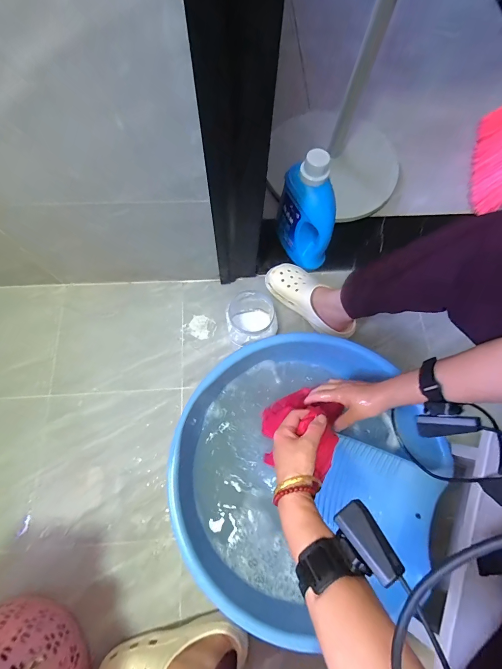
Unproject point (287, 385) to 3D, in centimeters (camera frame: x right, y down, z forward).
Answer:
(8.0, 11.2, 67.2)

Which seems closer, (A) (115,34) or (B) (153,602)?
(A) (115,34)

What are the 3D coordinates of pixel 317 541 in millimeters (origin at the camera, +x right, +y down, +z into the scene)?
(67, 210, 313)

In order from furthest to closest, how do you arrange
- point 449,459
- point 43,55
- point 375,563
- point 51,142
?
point 449,459
point 51,142
point 43,55
point 375,563

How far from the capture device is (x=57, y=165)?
17.93 inches

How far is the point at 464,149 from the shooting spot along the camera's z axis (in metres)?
0.916

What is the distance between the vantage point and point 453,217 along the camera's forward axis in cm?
86.9

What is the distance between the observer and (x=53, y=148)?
42.8 centimetres

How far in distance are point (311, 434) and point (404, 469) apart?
0.817 feet

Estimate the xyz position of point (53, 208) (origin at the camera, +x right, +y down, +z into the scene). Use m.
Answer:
(-0.344, -0.220, 0.537)

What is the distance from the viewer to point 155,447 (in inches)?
27.01

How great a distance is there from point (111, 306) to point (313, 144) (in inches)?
34.19

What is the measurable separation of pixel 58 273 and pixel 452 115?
1.400 meters

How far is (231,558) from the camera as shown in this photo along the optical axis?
0.530m

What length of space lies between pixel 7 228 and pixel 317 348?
632 millimetres

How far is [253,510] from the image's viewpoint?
1.849 feet

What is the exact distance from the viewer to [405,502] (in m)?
0.508

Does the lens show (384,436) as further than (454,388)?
Yes

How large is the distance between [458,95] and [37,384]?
5.214ft

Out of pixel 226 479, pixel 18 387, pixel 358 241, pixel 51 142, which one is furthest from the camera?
pixel 358 241

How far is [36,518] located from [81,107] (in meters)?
0.728

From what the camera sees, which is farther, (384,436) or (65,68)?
(384,436)

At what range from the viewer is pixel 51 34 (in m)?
0.305
